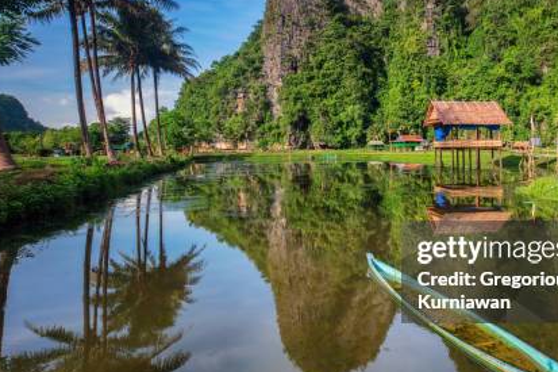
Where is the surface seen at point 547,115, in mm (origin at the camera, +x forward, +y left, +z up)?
(49213, -33762, 8824)

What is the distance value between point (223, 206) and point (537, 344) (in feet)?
55.1

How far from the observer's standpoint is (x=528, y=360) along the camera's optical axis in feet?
18.1

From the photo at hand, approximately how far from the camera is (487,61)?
6423cm

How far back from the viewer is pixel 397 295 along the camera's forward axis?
8.29m

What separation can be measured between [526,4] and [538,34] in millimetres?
11483

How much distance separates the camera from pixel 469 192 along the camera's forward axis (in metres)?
22.2

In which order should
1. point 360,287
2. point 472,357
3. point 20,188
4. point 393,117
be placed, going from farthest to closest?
point 393,117, point 20,188, point 360,287, point 472,357

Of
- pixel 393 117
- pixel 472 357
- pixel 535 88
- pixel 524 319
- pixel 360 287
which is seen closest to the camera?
pixel 472 357

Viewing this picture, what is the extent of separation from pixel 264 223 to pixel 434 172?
851 inches

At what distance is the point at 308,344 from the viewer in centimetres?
710

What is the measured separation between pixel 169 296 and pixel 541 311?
7.63 meters

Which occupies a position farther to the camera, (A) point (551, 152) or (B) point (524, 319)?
(A) point (551, 152)

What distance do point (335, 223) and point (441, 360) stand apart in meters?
10.2

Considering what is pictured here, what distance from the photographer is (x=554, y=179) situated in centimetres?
2087

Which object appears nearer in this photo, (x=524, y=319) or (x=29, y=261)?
(x=524, y=319)

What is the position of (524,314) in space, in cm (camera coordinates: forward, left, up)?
(741, -459, -240)

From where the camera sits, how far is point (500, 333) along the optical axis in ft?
19.9

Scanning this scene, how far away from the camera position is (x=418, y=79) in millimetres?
72926

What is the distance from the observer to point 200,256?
12.8 metres

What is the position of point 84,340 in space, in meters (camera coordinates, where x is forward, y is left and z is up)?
(7.62, 3.26, -2.61)

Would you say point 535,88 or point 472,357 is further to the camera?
point 535,88

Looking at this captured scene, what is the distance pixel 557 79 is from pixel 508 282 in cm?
5325
